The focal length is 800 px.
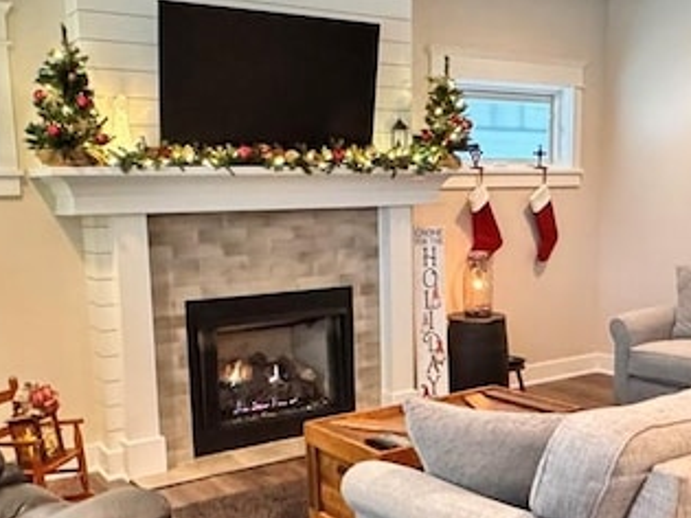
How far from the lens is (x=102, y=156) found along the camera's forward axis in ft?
12.2

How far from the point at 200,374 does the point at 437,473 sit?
248 cm

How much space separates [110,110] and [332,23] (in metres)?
1.25

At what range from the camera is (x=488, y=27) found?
5329 mm

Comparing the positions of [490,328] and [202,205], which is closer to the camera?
[202,205]

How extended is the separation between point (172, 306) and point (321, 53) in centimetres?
153

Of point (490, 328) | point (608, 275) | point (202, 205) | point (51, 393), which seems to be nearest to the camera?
point (51, 393)

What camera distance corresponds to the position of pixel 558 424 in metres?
1.67

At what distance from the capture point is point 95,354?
404 cm

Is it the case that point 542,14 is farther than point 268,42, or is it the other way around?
point 542,14

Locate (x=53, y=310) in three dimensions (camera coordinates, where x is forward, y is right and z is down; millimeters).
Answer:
(3970, -1417, 260)

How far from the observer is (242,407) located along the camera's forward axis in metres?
4.46

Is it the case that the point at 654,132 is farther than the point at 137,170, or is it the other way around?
the point at 654,132

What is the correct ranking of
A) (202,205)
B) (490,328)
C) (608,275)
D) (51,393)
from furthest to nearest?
(608,275) > (490,328) > (202,205) > (51,393)

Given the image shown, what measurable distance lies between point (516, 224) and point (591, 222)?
772 millimetres

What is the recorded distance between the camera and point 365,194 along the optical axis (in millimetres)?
4549

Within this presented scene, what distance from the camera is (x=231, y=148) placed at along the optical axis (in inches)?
161

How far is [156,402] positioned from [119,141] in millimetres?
1280

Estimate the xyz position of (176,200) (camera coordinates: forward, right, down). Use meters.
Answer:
(3.99, -0.82, -0.27)

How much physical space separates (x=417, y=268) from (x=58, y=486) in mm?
2409

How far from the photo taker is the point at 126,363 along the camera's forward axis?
3932mm

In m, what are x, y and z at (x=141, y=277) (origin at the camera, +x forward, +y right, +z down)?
(3.95, -0.98, 0.10)

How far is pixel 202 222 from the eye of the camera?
422cm
